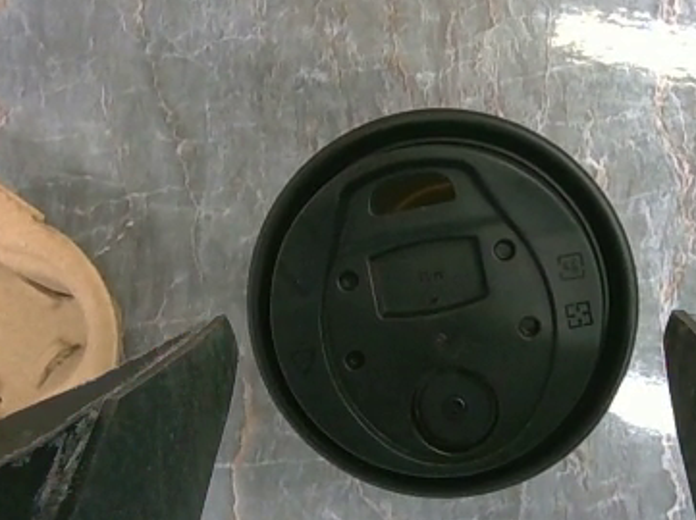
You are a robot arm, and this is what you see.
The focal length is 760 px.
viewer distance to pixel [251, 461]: 27.9 centimeters
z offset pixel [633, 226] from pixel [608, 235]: 9.0 centimeters
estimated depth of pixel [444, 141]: 16.5 centimeters
